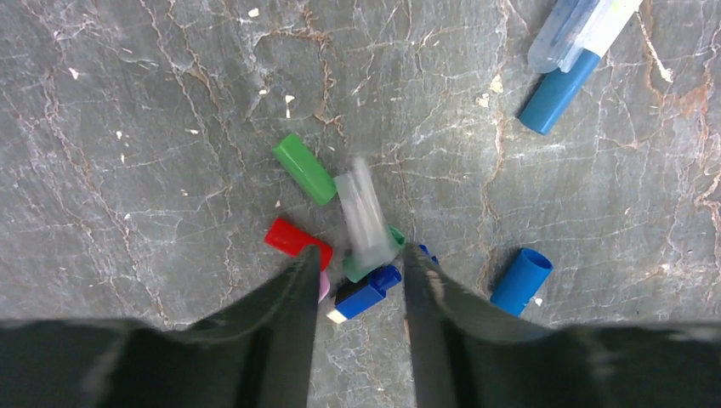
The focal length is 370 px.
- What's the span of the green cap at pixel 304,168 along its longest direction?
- 3.1 cm.
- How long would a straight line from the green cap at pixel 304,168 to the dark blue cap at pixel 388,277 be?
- 6.3 cm.
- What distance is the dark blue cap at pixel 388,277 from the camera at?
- 16.9 cm.
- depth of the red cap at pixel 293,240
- 16.5 cm.
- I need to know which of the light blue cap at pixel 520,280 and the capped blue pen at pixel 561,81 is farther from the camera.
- The light blue cap.
